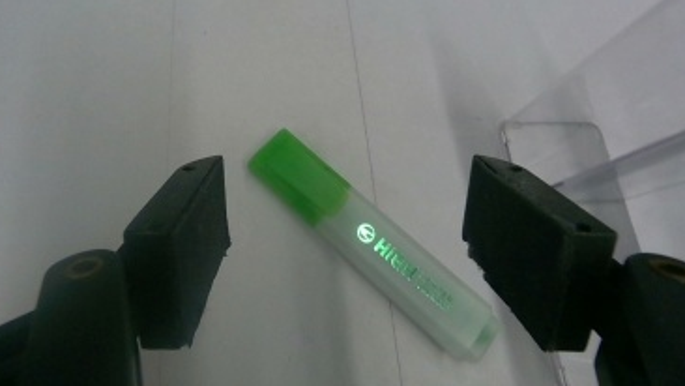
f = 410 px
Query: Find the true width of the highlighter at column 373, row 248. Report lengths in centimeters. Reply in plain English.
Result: The real-world width of the highlighter at column 373, row 248 is close to 2.3 cm.
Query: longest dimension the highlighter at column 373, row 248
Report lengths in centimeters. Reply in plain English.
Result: The maximum extent of the highlighter at column 373, row 248 is roughly 12.0 cm.
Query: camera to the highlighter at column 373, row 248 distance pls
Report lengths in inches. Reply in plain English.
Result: Seen from the camera, the highlighter at column 373, row 248 lies at a depth of 6.4 in.
